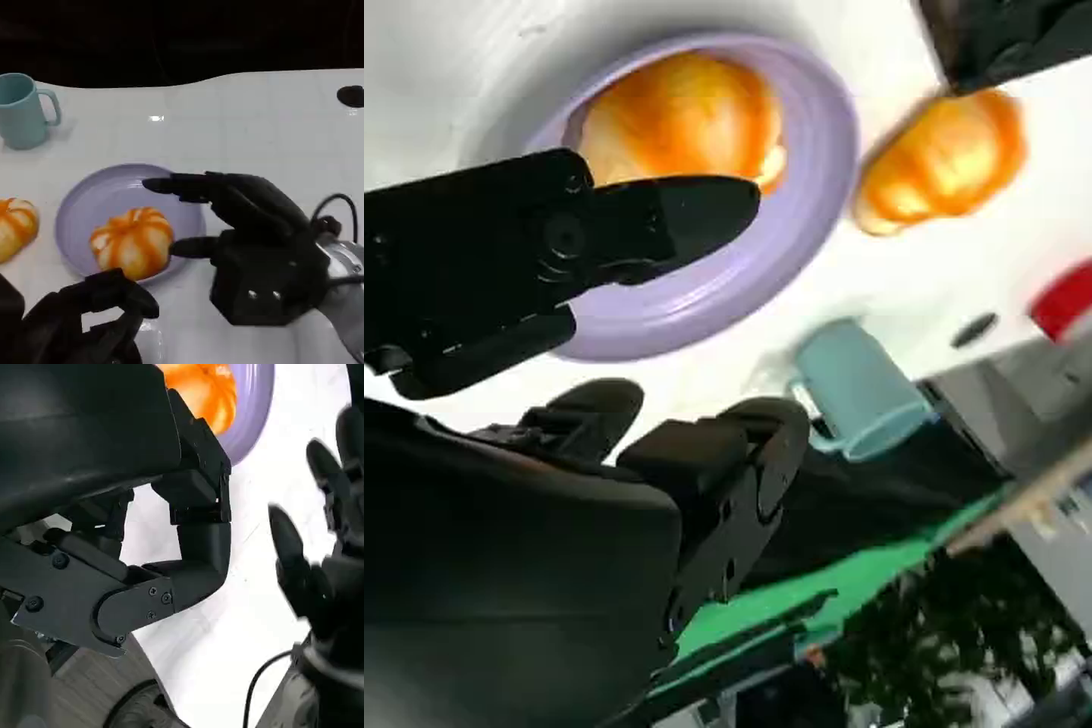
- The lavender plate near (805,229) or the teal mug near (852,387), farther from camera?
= teal mug
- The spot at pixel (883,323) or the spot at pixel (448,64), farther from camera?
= spot at pixel (883,323)
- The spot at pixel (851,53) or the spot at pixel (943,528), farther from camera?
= spot at pixel (943,528)
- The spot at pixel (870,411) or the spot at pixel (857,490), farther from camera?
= spot at pixel (857,490)
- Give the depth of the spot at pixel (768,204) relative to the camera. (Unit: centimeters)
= 33.4
